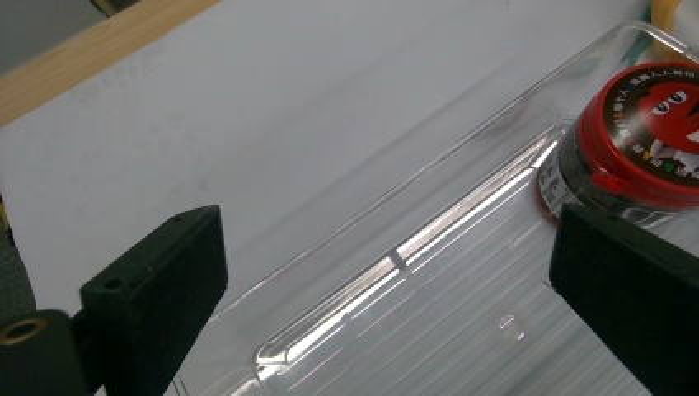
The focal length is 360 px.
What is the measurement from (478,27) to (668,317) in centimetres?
26.8

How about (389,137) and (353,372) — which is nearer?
(353,372)

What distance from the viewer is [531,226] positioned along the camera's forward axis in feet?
0.694

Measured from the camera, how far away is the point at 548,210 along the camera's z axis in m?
0.214

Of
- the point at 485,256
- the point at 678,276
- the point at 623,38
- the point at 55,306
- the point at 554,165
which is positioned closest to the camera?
the point at 678,276

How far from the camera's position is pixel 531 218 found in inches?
8.40

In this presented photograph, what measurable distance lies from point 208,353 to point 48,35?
1.372m

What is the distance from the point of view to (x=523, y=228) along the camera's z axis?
21.2 centimetres

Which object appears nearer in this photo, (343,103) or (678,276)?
(678,276)

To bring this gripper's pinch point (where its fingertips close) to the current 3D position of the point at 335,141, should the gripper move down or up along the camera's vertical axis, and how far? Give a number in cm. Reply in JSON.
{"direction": "up", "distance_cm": 4.6}

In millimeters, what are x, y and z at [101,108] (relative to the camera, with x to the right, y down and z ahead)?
(-204, -74, 293)

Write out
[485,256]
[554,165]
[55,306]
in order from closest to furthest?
1. [554,165]
2. [485,256]
3. [55,306]

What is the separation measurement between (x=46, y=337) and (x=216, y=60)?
0.285 meters

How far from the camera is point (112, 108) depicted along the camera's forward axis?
291mm

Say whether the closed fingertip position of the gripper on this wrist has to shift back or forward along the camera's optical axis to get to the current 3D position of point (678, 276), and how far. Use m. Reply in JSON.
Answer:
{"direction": "back", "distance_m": 0.052}

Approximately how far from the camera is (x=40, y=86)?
338mm

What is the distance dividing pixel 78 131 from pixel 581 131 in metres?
0.347

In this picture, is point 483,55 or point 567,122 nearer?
point 567,122

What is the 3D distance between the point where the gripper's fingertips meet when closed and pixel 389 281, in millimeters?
107

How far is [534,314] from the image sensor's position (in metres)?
0.193

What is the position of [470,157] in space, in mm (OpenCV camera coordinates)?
(80, -26, 234)

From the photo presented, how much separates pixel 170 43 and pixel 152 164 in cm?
12.1

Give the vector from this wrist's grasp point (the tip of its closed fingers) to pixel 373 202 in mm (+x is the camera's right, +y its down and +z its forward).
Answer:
(5, -3, 118)

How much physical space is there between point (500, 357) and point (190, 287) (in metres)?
0.171

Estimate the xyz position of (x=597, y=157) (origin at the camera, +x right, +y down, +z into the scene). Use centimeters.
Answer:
(10.6, -1.7, 15.1)

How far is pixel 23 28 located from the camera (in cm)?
105.5

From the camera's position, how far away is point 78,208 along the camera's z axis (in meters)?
0.257
